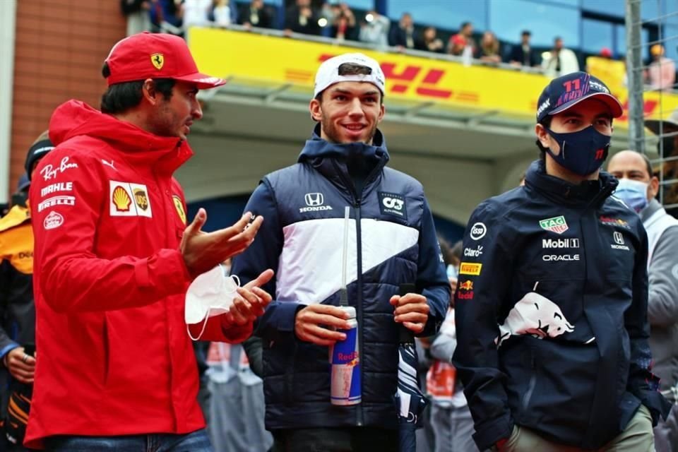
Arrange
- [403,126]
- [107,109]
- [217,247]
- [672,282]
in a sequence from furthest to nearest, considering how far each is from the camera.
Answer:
[403,126], [672,282], [107,109], [217,247]

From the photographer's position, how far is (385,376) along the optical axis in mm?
3688

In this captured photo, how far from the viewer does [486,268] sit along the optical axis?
3.80 meters

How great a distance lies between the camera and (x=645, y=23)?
6719mm

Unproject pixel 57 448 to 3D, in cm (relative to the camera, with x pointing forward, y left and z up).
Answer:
(315, 92, -73)

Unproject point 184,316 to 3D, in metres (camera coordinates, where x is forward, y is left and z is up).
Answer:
(3.38, 0.54, -0.32)

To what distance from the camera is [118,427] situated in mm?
3164

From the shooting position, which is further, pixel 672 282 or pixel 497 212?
pixel 672 282

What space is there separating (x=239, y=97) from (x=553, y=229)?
13498 mm

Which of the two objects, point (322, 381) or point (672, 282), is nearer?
point (322, 381)

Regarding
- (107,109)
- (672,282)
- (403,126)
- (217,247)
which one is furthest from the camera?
(403,126)

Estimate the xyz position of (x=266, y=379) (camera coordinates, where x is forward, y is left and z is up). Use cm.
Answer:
(376, 28, -60)

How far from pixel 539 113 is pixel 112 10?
49.1 feet

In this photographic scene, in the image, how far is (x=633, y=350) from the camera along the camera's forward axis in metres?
3.92

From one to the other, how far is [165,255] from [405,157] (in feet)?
62.9

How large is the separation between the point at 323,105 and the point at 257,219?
1.13m

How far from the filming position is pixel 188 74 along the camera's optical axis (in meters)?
3.58

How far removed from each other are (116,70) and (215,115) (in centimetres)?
1478

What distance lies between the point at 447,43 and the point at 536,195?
1811cm

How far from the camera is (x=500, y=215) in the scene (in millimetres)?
3861

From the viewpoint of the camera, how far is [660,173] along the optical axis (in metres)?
6.20

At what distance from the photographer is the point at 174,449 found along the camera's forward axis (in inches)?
130
